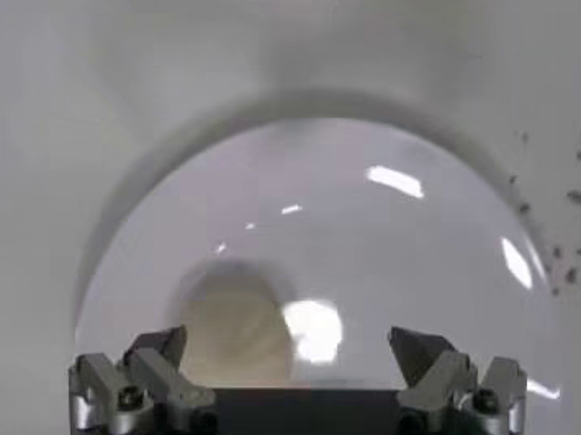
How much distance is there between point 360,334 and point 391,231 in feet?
0.238

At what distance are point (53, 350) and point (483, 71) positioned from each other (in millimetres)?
345

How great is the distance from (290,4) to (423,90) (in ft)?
0.352

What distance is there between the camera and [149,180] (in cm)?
34.5

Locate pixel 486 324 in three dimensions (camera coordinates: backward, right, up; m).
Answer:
(-0.370, 0.132, -0.073)

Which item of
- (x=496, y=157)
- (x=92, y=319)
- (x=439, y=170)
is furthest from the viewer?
(x=496, y=157)

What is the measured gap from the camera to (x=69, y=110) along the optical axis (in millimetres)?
336

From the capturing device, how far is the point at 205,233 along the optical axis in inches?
13.34

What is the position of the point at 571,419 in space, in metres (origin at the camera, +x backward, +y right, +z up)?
(-0.396, 0.203, -0.146)

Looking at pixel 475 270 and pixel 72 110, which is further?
pixel 475 270

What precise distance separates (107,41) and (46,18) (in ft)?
0.133

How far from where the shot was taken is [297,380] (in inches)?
14.13

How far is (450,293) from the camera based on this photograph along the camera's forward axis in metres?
0.370

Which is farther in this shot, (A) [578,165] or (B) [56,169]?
(A) [578,165]

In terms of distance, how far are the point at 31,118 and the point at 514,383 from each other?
1.011ft

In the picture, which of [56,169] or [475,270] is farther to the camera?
[475,270]

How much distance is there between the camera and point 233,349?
306mm

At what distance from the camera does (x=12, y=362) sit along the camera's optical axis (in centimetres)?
33.4

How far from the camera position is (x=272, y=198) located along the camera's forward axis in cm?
34.6

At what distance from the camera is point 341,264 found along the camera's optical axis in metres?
0.361

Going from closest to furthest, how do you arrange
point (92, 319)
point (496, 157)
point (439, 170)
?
point (92, 319)
point (439, 170)
point (496, 157)

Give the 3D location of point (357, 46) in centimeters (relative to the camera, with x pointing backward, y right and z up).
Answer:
(-36.3, 4.5, 11.5)

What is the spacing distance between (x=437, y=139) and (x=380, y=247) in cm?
8.5
